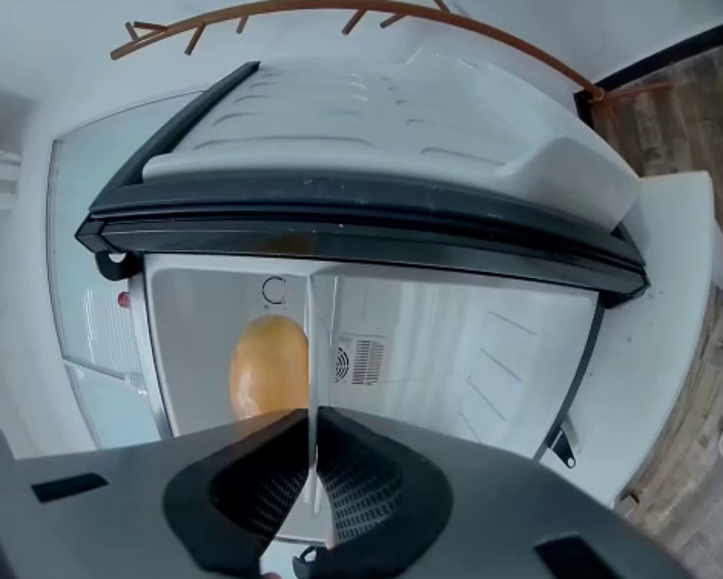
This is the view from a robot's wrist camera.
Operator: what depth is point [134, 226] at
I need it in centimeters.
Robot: 9.3 centimeters
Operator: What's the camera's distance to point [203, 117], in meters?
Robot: 0.163 meters
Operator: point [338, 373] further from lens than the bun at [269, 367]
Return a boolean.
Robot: true
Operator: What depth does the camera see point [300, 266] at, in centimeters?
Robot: 14.7 centimeters
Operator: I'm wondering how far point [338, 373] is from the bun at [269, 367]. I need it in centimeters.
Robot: 30.0 centimeters
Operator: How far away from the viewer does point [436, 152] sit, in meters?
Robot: 0.152 meters
